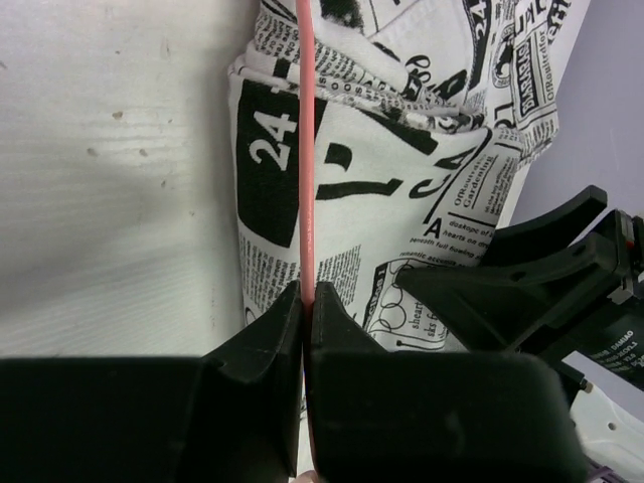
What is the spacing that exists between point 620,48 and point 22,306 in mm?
726

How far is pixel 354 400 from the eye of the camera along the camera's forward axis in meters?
0.033

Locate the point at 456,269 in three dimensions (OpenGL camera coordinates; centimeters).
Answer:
(8.4, -1.4, -25.0)

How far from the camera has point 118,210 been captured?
0.478 feet

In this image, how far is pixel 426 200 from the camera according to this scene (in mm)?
228

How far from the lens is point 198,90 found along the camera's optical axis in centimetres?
15.2

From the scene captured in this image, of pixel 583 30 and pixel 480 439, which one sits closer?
pixel 480 439

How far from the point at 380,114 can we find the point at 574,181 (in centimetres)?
59.2

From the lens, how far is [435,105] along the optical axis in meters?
0.211

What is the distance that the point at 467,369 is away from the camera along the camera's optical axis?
3.3 centimetres

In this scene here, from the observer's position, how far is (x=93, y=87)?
0.408ft

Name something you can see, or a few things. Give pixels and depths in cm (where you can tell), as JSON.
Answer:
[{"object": "hanger", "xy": [305, 151]}, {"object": "trousers", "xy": [403, 181], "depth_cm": 19.5}]

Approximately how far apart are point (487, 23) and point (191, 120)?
0.202m

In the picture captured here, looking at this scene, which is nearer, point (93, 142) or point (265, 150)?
point (93, 142)

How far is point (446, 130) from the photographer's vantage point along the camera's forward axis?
0.610 ft

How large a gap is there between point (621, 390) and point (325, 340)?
0.702 meters

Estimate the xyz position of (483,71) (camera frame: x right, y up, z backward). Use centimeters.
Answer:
(11.0, 12.1, -26.9)

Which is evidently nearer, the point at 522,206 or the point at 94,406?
the point at 94,406
